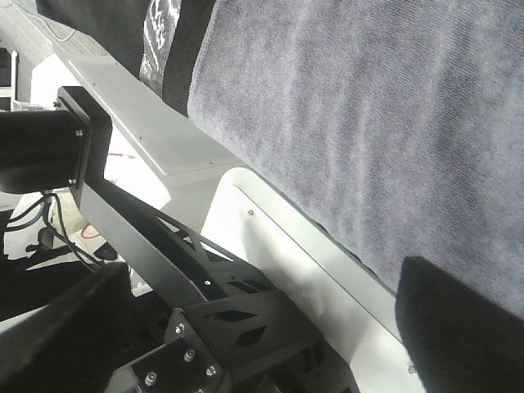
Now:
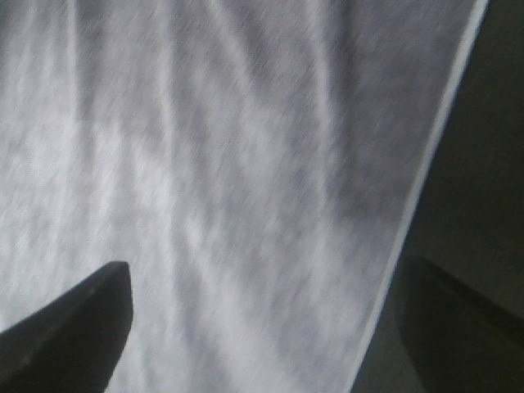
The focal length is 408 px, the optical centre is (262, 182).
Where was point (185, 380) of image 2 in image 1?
[418, 199]
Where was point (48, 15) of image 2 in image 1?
out of view
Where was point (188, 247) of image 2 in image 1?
[467, 36]
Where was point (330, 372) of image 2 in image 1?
out of view
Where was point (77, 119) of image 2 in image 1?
out of view
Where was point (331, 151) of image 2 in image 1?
out of view
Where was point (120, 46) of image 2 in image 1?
out of view
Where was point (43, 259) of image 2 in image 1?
[278, 60]
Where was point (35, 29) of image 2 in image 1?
out of view
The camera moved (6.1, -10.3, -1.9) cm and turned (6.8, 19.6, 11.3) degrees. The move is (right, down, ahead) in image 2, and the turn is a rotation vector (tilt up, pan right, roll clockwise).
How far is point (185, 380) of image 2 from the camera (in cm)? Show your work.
In image 1: (418, 199)
Lens distortion: small
Without the rotation = (418, 199) rotated by (-6.8, -19.6, -11.3) degrees = (278, 229)
Parallax in y = 229 − 380 = -151 px
Pixels from centre = 229 − 182 = 47 px
Depth = (focal length × move down − pixels from centre × move ahead) / parallax = (408 × (-10.3) − 47 × (-1.9)) / (-151) = (-4202.4 − (-89.3)) / (-151) = -4113.1 / (-151) = 27.2 cm
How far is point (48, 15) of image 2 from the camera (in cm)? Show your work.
In image 1: out of view, so can't triangulate
Estimated depth ≈ 27.9 cm
